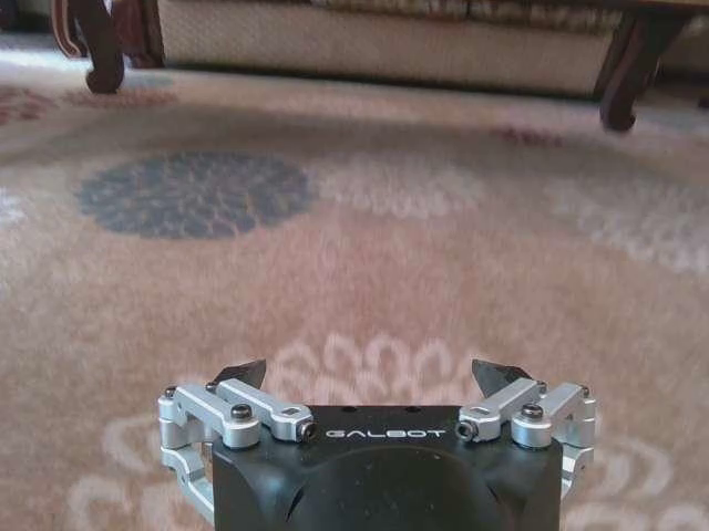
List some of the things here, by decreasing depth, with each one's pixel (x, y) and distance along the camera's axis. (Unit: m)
1. beige upholstered sofa: [514, 45]; 1.520 m
2. dark wooden table: [654, 24]; 1.112 m

